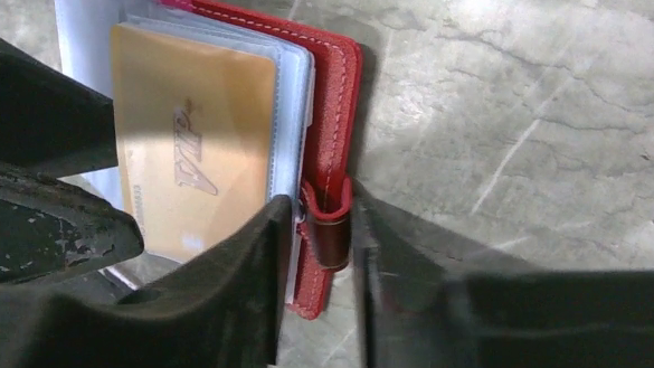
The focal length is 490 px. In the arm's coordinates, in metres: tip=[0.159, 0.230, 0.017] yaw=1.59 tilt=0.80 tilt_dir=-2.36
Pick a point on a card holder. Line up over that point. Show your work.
Card holder: pixel (323, 189)
Going straight down, the gripper lands at: (322, 208)
Gap right in the image ≈ -0.002 m
Gap up in the image ≈ 0.005 m
Image right, in the arm's axes = (cos(yaw), sin(yaw)) = (cos(1.59), sin(1.59)) = (-0.019, 1.000)
Image up, in the arm's axes = (-sin(yaw), cos(yaw)) = (-1.000, -0.019)
Move = gap right × image right + gap up × image up = -0.002 × (-0.019, 1.000) + 0.005 × (-1.000, -0.019) = (-0.005, -0.002) m
Target = tip + move = (0.159, 0.230) + (-0.005, -0.002) = (0.154, 0.228) m
Distance to move = √((-0.005)² + (-0.002)²) = 0.005 m
Already lined up (within 0.02 m)? 0.005 < 0.02, so yes
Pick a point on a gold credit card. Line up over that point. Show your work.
Gold credit card: pixel (195, 87)
Going straight down, the gripper lands at: (322, 208)
Gap right in the image ≈ -0.035 m
Gap up in the image ≈ 0.037 m
Image right, in the arm's axes = (cos(yaw), sin(yaw)) = (cos(1.59), sin(1.59)) = (-0.019, 1.000)
Image up, in the arm's axes = (-sin(yaw), cos(yaw)) = (-1.000, -0.019)
Move = gap right × image right + gap up × image up = -0.035 × (-0.019, 1.000) + 0.037 × (-1.000, -0.019) = (-0.036, -0.036) m
Target = tip + move = (0.159, 0.230) + (-0.036, -0.036) = (0.123, 0.194) m
Distance to move = √((-0.036)² + (-0.036)²) = 0.051 m
Already lined up (within 0.02 m)? 0.051 ≥ 0.02, so no
